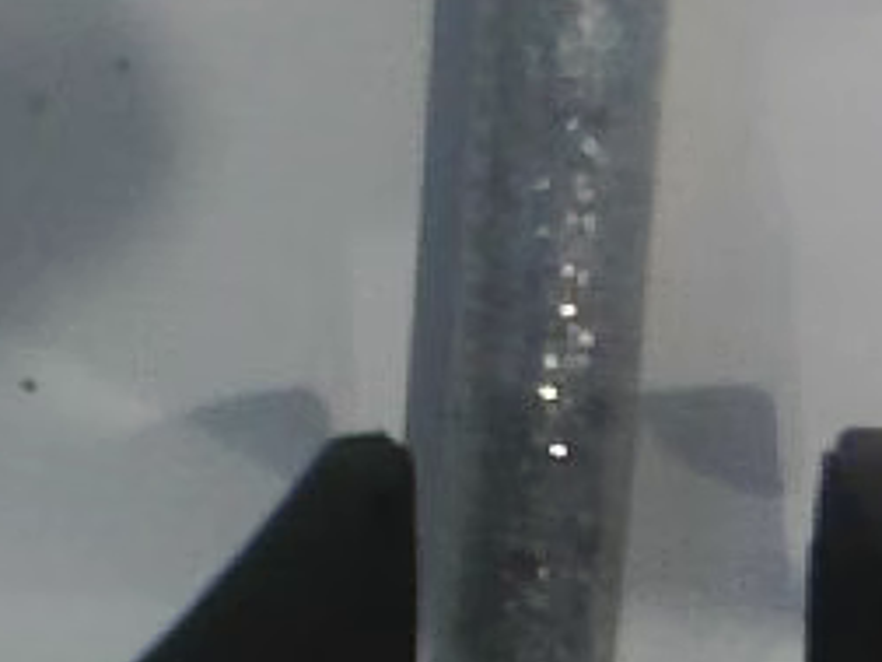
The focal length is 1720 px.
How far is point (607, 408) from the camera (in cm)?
13.0
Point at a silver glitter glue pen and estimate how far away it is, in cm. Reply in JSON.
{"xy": [572, 162], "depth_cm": 12.7}
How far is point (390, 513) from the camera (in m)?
0.11
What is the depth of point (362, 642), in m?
0.10
